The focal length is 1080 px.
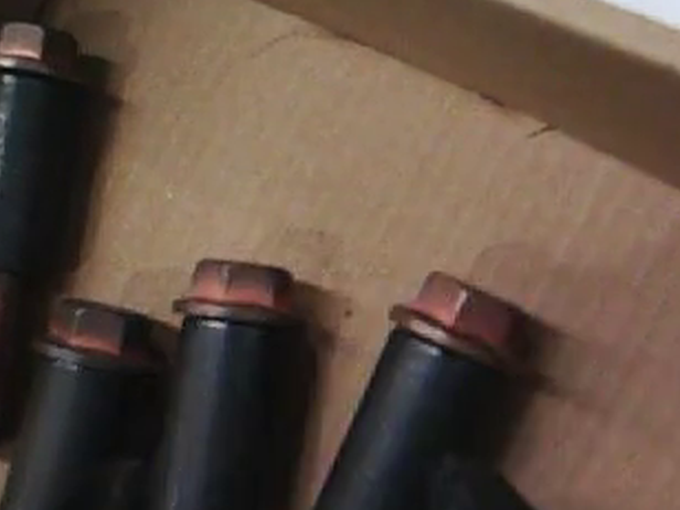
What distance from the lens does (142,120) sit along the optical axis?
0.633ft

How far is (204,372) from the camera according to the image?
0.541 feet

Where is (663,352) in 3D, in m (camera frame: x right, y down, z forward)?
(0.046, 0.014, 0.160)

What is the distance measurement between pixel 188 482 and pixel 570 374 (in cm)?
5.9

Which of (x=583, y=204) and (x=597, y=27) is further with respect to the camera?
(x=583, y=204)

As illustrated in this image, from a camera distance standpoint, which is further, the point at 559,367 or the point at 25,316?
the point at 25,316

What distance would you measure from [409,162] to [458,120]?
0.01m

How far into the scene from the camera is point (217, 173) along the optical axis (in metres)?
0.19

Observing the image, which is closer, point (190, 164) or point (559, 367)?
point (559, 367)

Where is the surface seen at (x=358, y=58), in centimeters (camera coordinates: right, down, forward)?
(0.3, -3.3, 18.3)

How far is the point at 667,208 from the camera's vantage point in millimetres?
164

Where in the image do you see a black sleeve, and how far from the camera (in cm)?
(16, 202), 18.5 cm

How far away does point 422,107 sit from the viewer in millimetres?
179

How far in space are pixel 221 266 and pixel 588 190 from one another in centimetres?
5.7

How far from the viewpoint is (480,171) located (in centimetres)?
17.3

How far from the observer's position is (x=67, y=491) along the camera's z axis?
0.559ft

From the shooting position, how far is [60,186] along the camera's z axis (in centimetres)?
19.1
